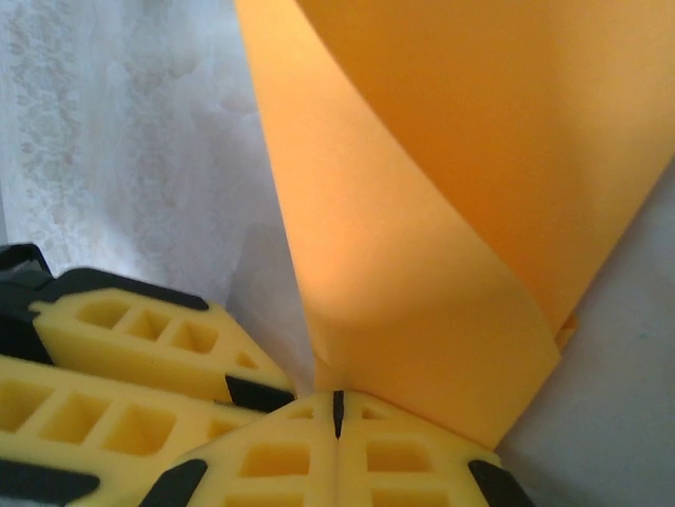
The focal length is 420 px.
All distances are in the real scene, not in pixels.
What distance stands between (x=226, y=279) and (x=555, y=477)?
0.325ft

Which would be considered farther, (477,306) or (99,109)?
(99,109)

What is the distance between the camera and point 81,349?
0.309 feet

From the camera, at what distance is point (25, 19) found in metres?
0.280

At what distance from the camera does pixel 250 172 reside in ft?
0.369

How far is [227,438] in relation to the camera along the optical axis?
0.231ft

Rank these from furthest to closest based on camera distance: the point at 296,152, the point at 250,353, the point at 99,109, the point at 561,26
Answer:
1. the point at 99,109
2. the point at 250,353
3. the point at 296,152
4. the point at 561,26

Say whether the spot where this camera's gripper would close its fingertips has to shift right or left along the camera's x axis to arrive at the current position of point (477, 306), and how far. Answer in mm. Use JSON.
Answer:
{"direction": "right", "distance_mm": 20}

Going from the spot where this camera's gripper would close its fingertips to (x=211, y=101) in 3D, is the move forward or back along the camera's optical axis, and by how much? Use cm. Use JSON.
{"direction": "forward", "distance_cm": 2.9}

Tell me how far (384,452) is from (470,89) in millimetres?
60

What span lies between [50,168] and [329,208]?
30.0 centimetres

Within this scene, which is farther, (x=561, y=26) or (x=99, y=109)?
(x=99, y=109)

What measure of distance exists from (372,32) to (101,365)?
9.1 cm

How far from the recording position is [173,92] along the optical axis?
139 millimetres

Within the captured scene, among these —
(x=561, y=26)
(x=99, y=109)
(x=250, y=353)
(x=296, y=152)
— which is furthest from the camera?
(x=99, y=109)

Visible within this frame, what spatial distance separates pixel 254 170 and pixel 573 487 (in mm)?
96

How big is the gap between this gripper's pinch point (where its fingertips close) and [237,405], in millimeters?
24

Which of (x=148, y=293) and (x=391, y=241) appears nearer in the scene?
(x=391, y=241)

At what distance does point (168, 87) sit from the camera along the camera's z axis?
141 millimetres

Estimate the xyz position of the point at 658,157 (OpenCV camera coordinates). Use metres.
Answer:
(0.037, -0.011, 0.047)

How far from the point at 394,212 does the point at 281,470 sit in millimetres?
49

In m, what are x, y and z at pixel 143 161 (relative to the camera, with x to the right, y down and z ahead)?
(-0.077, -0.039, 0.164)

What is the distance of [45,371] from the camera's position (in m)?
0.082

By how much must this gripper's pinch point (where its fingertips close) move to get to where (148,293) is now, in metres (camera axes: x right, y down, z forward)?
(-0.052, -0.026, 0.018)

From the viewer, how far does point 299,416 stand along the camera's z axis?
0.260 ft

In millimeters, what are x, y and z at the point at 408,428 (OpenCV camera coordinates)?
(13, 30, 73)

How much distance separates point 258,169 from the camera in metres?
0.110
